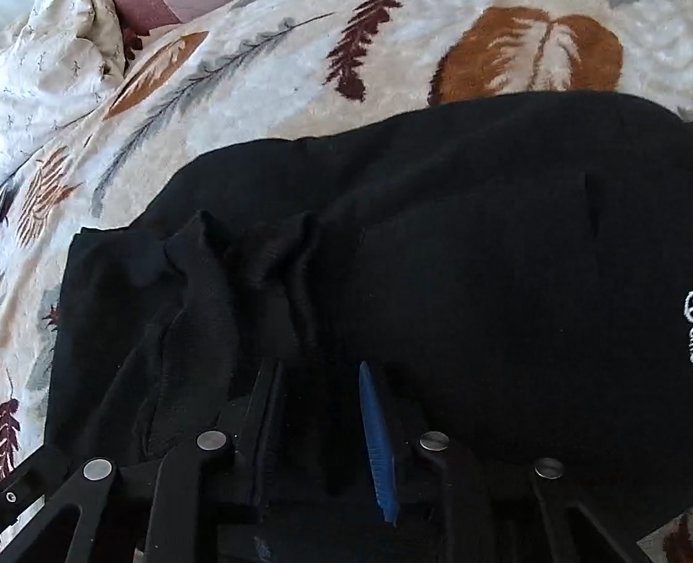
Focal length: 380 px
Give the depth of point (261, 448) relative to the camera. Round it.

8 cm

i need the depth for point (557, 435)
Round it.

9 cm

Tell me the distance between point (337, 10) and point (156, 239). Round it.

23 cm

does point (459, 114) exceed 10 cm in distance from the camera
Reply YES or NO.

YES

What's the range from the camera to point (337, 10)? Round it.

25 cm

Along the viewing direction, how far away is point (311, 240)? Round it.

14 cm

